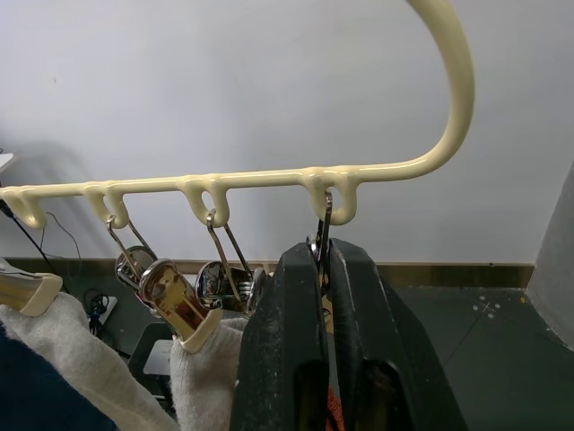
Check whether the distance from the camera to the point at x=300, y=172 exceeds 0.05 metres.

yes

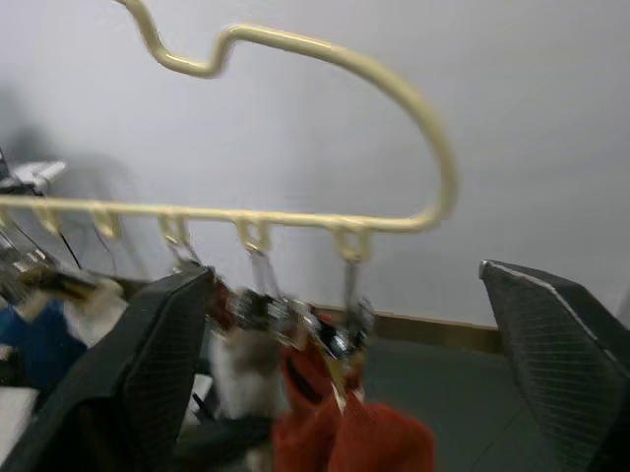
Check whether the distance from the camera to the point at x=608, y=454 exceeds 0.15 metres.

no

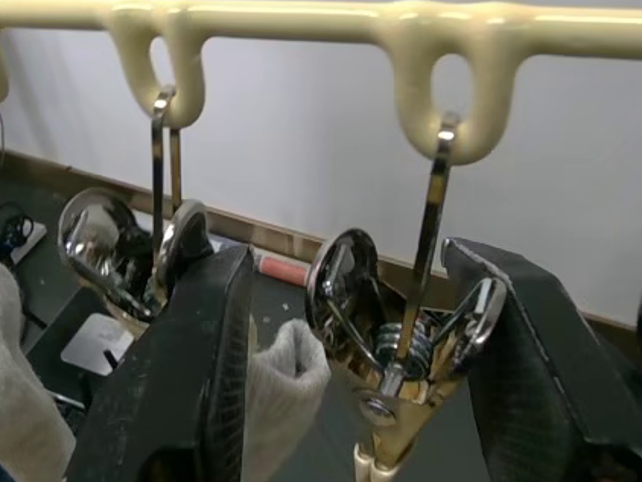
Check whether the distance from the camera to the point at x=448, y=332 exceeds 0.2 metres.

no

